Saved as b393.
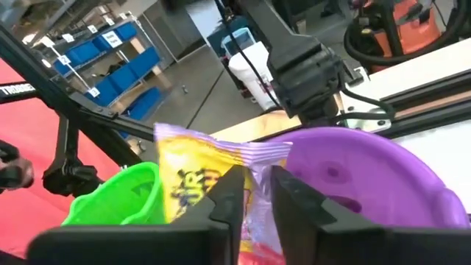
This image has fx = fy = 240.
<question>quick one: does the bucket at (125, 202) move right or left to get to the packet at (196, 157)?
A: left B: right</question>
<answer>B</answer>
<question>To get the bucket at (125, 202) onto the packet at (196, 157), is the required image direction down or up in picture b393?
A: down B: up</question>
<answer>B</answer>
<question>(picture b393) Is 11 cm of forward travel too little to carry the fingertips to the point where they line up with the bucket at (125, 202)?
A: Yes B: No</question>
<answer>A</answer>
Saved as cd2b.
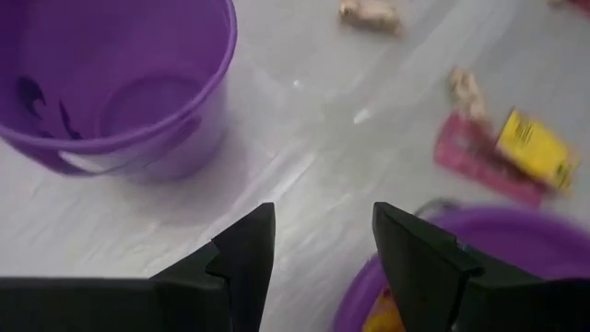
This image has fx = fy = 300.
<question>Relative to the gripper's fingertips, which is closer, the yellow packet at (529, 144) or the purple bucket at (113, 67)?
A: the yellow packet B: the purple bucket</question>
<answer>B</answer>
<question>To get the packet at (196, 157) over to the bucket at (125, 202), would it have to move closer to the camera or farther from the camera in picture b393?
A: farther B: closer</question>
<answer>A</answer>
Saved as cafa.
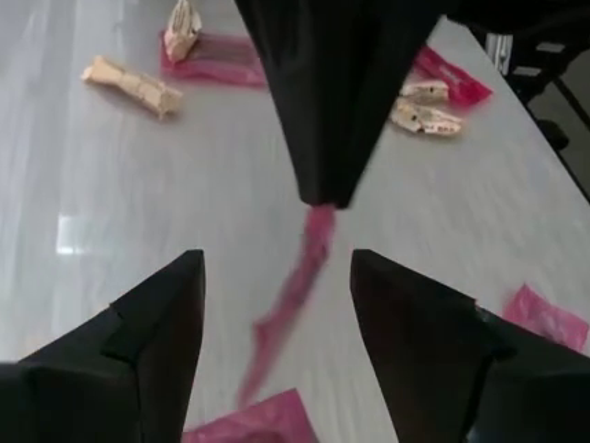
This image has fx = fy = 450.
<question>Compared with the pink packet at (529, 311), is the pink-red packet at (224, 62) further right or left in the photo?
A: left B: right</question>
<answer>A</answer>
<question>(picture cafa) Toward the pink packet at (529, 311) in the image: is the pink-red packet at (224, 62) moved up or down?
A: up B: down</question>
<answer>B</answer>
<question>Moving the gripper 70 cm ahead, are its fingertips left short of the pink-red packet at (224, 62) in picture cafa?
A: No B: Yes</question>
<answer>A</answer>
